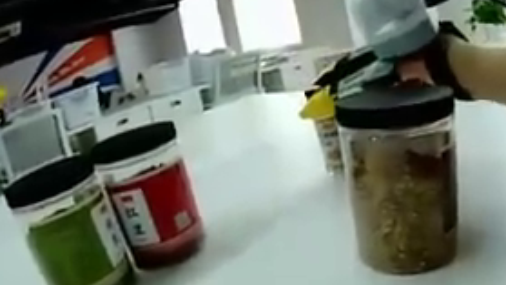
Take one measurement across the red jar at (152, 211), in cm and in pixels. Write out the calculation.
Physical size ≈ 12.7 cm
Edges: (129, 131), (168, 264)
Size in the image = √((168 − 129)² + (264 − 131)²) = 139 px
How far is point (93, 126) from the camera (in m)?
2.162
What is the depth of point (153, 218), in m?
0.323
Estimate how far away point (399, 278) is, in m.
0.264
